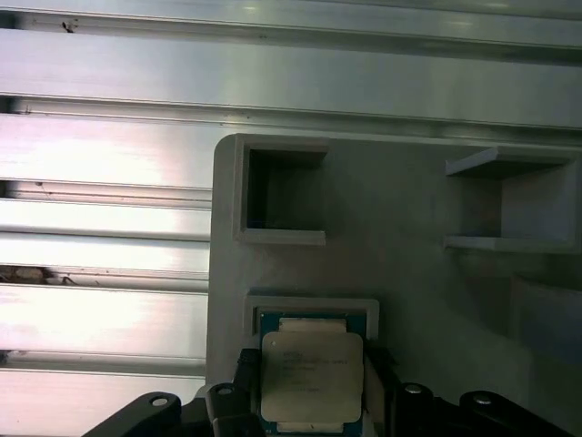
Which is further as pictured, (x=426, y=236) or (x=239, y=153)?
(x=426, y=236)

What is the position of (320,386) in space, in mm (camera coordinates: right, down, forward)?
(13, 68, 150)

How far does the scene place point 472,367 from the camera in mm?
169

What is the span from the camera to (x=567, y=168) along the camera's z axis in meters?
0.131

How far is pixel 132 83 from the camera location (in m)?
0.169

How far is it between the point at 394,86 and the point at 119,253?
154 mm

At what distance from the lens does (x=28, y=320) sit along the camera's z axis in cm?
16.9

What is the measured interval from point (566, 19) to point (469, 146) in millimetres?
84

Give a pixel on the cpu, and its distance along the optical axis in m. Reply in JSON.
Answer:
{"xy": [311, 378], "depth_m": 0.150}

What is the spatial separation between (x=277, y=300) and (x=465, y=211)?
96mm

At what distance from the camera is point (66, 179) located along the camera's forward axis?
16.9cm

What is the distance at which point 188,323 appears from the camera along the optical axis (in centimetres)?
17.0

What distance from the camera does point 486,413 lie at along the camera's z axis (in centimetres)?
9.9

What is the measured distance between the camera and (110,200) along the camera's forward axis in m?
0.171

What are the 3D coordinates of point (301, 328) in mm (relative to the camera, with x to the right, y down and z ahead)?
(5, 44, 153)

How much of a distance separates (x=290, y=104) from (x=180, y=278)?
0.320 ft
